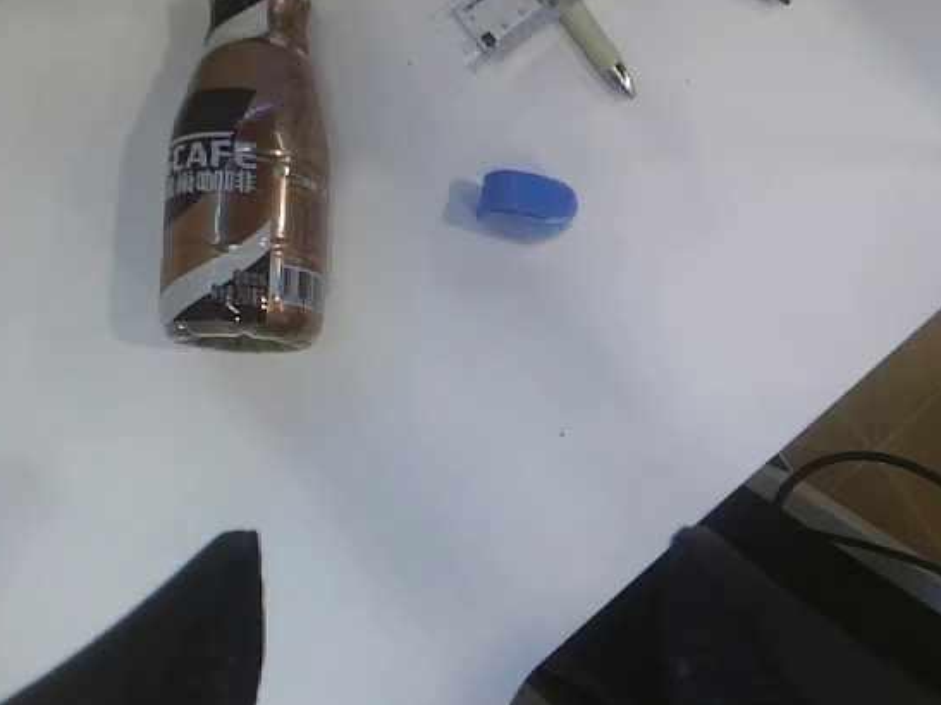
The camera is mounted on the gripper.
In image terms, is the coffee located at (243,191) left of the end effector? Yes
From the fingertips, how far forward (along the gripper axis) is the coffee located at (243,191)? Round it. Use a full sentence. The along-axis distance from the fingertips to the coffee located at (243,191) works out to 19 centimetres.
